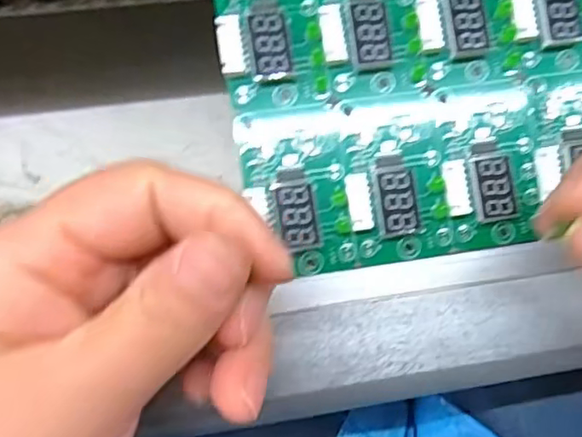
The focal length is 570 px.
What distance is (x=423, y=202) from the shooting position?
0.211m

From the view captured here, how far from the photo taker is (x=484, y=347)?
19.4cm

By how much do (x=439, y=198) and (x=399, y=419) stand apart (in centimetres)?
23.3

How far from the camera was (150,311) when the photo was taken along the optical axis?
0.444 feet

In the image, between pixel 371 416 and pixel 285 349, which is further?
pixel 371 416

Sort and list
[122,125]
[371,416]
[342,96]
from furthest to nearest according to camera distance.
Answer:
[371,416], [122,125], [342,96]

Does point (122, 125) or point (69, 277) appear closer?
point (69, 277)

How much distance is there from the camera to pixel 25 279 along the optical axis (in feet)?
0.461

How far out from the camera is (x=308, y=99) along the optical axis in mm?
219

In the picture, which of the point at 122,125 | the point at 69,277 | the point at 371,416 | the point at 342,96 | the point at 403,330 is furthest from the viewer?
the point at 371,416

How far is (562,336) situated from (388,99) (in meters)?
0.109

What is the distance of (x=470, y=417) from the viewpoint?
356 mm

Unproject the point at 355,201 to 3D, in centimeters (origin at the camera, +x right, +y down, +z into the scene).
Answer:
(2.5, -0.6, 20.8)

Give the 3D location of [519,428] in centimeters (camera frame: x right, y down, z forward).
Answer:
(14.6, 13.4, 34.1)

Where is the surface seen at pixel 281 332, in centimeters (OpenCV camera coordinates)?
(-0.1, 3.9, 19.9)

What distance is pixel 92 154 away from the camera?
339mm

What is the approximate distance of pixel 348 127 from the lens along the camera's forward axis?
8.53 inches

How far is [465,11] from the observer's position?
0.209 m

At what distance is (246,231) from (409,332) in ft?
0.276

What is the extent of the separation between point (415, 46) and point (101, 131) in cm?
19.1

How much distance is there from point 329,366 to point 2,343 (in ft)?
0.326

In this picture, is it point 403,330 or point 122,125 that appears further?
point 122,125
